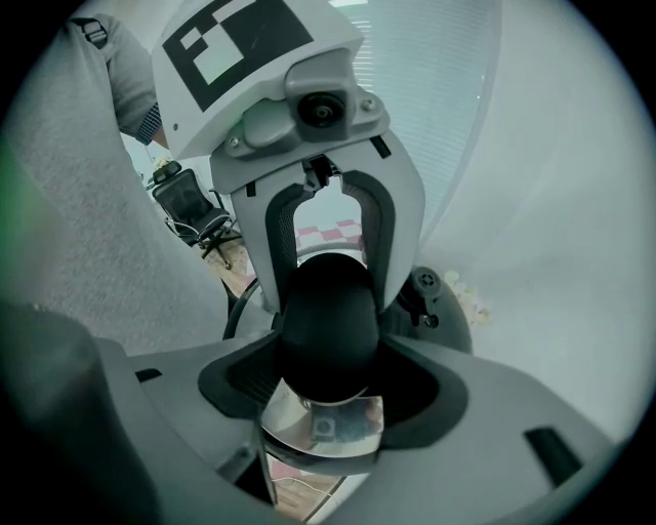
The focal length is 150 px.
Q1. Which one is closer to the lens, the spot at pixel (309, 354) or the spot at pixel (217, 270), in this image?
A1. The spot at pixel (309, 354).

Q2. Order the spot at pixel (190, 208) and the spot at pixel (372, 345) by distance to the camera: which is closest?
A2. The spot at pixel (372, 345).

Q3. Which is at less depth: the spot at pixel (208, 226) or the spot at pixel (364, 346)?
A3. The spot at pixel (364, 346).

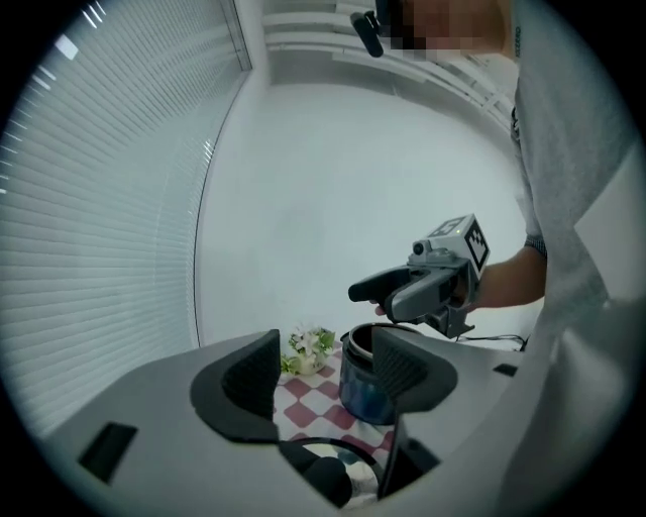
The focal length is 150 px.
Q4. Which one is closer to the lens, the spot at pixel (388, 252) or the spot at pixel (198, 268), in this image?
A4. The spot at pixel (198, 268).

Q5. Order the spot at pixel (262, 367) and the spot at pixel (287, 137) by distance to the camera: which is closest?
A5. The spot at pixel (262, 367).

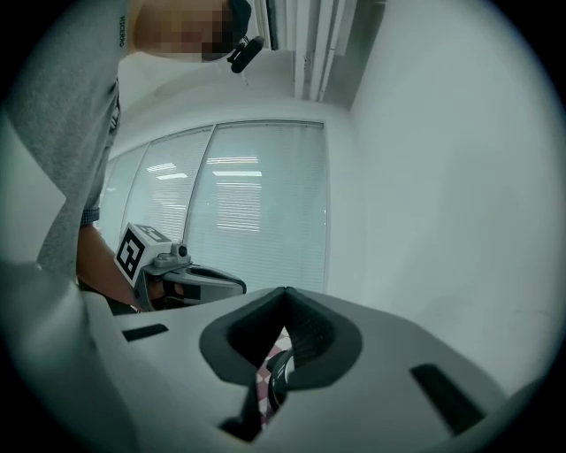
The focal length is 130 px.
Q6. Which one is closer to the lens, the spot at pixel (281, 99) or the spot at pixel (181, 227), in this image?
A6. The spot at pixel (181, 227).

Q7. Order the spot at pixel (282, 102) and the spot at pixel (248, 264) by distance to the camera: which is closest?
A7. The spot at pixel (248, 264).

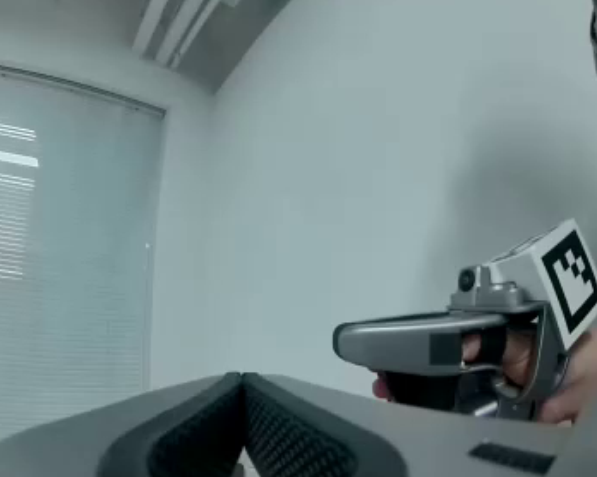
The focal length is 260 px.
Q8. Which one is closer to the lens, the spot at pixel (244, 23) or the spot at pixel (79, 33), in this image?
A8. The spot at pixel (79, 33).

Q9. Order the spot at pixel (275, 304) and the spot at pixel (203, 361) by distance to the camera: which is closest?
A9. The spot at pixel (275, 304).

